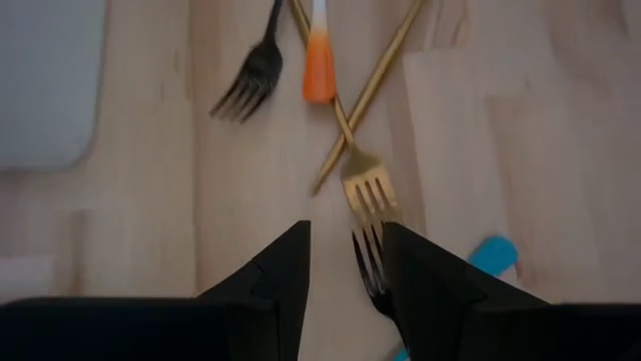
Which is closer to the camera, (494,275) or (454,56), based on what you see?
(494,275)

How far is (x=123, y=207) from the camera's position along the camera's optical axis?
20.4cm

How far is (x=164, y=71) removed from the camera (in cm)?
21.7

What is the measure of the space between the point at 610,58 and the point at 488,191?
0.370 ft

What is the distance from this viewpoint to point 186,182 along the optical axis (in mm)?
203

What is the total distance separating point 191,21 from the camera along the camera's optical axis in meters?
0.22

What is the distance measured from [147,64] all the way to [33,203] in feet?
0.38

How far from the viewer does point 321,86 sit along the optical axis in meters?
0.19

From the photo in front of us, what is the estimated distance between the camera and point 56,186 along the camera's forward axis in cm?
20.9

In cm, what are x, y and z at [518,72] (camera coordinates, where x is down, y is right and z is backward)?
(-6.9, 12.1, -19.9)

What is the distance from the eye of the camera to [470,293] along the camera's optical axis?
0.06 metres

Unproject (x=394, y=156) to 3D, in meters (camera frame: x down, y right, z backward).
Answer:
(-0.016, 0.043, -0.196)

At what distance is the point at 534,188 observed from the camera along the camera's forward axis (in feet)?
0.61

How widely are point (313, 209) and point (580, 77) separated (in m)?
0.18

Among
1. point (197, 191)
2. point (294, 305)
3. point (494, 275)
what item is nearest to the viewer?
point (294, 305)

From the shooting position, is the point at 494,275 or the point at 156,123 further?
the point at 156,123

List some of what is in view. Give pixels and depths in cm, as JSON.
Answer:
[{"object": "dark fork", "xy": [373, 271], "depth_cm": 18.4}, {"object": "orange handle", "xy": [318, 68], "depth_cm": 19.1}, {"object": "gold fork", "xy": [370, 191], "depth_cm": 19.2}]

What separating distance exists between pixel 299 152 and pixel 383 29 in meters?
0.10
